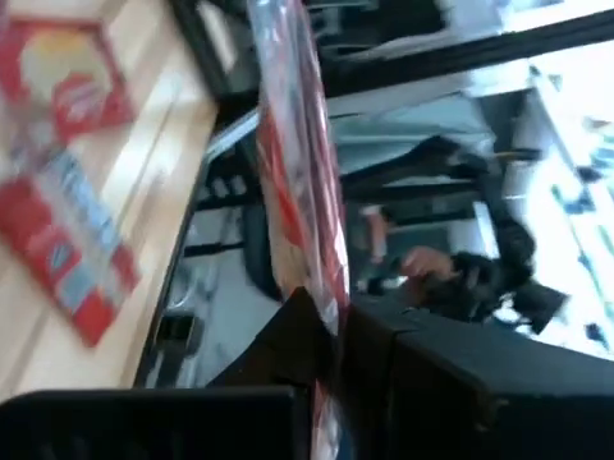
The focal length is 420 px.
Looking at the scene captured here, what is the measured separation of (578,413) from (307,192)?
68mm

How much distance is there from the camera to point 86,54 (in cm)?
44.2

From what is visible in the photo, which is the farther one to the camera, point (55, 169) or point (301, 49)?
point (55, 169)

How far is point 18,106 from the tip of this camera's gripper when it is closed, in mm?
370

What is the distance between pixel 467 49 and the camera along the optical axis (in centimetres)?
75.2

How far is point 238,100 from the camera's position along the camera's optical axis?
0.778m

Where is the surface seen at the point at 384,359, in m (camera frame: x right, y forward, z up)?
(0.012, 0.063, -0.020)

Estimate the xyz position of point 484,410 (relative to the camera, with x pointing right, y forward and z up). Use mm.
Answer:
(15, 37, -16)

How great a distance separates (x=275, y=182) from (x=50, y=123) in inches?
14.87

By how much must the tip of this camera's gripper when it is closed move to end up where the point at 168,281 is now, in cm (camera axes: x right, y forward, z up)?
(-19.1, 43.7, -5.0)

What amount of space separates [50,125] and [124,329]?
0.231m

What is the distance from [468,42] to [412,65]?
3.97 inches

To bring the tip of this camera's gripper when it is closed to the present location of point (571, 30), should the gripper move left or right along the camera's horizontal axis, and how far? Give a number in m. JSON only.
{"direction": "right", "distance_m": 0.449}

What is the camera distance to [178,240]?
1.956ft

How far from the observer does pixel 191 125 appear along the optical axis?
694 millimetres

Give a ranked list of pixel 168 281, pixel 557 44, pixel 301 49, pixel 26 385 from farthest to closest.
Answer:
pixel 557 44, pixel 168 281, pixel 26 385, pixel 301 49

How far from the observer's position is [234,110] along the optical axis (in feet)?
2.540

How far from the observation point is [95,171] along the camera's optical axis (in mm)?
439

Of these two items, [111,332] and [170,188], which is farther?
[170,188]

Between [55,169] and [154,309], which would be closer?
[55,169]

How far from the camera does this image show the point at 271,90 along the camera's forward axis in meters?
0.094

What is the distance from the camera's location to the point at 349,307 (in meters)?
0.087

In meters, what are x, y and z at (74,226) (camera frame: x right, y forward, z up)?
(-0.232, 0.398, 0.003)

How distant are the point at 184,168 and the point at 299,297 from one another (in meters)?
0.610

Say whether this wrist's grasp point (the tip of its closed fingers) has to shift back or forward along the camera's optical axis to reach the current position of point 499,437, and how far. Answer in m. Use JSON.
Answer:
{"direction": "back", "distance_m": 0.073}

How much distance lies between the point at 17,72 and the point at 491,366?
43.4 cm

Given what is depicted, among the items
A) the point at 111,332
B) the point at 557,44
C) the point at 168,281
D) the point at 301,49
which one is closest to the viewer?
the point at 301,49
